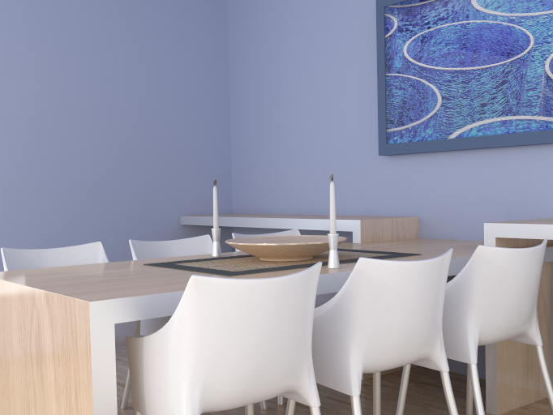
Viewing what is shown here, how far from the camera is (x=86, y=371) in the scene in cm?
192

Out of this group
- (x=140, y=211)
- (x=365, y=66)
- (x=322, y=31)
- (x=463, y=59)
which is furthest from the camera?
(x=140, y=211)

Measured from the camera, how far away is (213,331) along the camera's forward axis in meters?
1.83

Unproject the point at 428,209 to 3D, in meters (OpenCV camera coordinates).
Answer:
(0.84, 0.01, 3.97)

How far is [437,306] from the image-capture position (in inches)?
93.2

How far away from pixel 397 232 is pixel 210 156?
6.21ft

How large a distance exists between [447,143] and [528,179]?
48 centimetres

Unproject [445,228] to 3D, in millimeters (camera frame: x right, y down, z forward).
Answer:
(916, 117, 3880)

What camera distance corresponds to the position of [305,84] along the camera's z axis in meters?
4.76

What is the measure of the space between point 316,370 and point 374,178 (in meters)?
2.13

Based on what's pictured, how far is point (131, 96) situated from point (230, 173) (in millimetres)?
958

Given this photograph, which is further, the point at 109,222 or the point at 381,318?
the point at 109,222

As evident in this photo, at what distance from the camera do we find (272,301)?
1889mm

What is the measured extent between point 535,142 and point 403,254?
91 centimetres

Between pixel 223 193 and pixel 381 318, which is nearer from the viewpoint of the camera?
pixel 381 318

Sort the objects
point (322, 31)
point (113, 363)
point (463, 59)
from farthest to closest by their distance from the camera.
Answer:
point (322, 31)
point (463, 59)
point (113, 363)

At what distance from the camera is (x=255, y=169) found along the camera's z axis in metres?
5.21

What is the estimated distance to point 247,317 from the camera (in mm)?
1859

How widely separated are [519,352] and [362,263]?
1.42 m

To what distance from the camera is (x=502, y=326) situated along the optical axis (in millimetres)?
2630

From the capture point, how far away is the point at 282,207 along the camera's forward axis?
4.98 metres

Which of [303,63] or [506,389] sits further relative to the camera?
[303,63]

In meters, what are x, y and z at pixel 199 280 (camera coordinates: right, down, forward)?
(-0.19, 0.18, 1.80)
